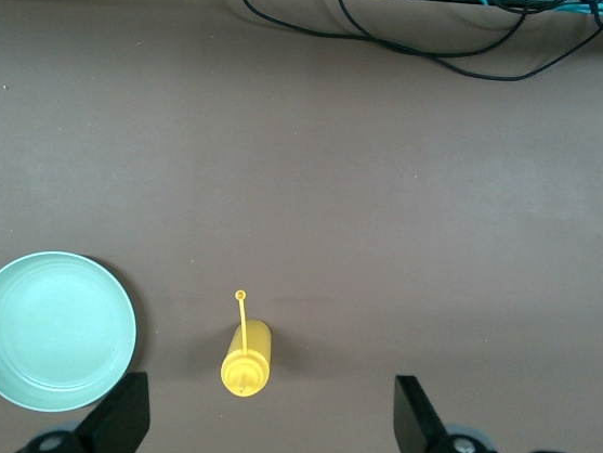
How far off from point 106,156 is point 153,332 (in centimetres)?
23.5

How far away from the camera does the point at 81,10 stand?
1.778 feet

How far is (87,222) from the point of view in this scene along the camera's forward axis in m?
0.539

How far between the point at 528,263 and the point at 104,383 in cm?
58.1

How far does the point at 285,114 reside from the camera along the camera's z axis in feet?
1.820

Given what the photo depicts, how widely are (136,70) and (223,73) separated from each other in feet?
0.367

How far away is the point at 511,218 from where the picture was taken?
57.1 centimetres

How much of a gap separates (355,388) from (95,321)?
350mm

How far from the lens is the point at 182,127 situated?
0.547m

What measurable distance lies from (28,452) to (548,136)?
65.1 centimetres

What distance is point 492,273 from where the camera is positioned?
1.866 ft

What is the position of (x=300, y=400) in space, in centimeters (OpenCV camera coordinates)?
(-0.1, 23.1, 55.3)

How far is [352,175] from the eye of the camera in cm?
55.9

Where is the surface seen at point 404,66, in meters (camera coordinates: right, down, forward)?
(0.139, -0.215, 0.564)

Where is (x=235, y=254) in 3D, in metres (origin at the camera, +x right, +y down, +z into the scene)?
(-0.086, 0.036, 0.549)

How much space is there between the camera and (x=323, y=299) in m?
0.555

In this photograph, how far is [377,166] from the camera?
56.1cm

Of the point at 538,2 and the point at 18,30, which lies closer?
the point at 18,30

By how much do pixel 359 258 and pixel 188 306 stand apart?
0.765 ft
